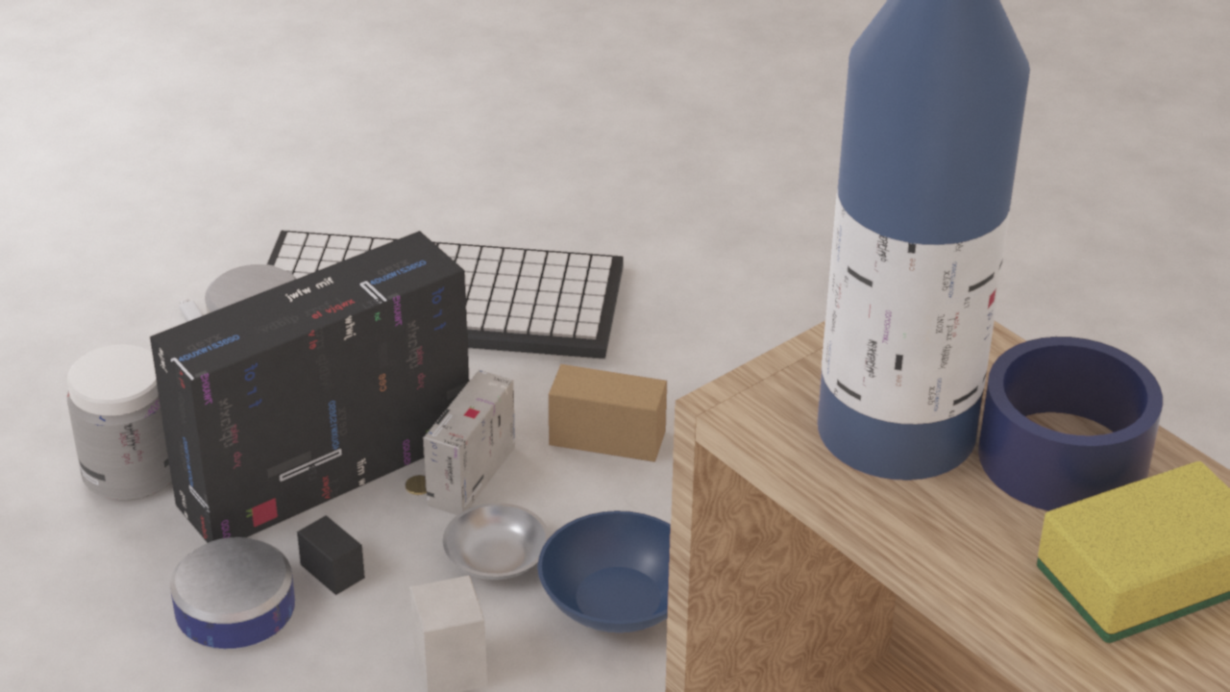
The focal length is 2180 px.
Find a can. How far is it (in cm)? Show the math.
Pixel: (233, 593)
Opposite edges: (172, 602), (293, 584)
Size in pixels = √((293 - 172)² + (602 - 584)²) = 122 px
Real size ≈ 8.4 cm
Depth = focal length × real size / size in pixels = 2180 × 8.4 / 122 = 150.1 cm
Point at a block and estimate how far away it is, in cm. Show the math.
Pixel: (331, 555)
Opposite edges: (301, 529), (360, 580)
Size in pixels = √((360 - 301)² + (580 - 529)²) = 78 px
Real size ≈ 5.7 cm
Depth = focal length × real size / size in pixels = 2180 × 5.7 / 78 = 159.3 cm
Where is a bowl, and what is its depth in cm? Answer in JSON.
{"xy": [609, 570], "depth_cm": 158.4}
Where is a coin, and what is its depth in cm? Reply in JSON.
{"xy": [416, 484], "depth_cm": 165.8}
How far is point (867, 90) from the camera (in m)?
1.05
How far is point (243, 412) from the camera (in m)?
1.55
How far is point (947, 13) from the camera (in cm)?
102.2
